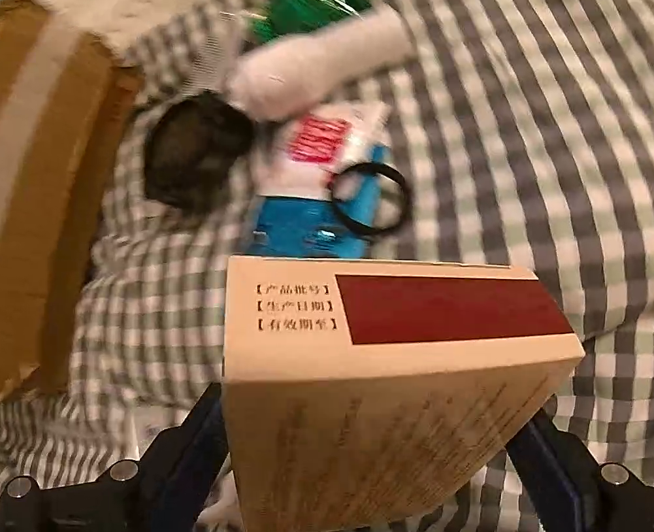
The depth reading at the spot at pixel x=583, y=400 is 14.0 cm.
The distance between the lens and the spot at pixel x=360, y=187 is 18.3 cm.
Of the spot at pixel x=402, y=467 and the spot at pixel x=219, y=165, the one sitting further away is the spot at pixel x=219, y=165.
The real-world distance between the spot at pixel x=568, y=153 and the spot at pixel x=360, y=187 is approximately 9.5 cm.
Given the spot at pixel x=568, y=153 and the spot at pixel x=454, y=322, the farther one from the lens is the spot at pixel x=568, y=153.
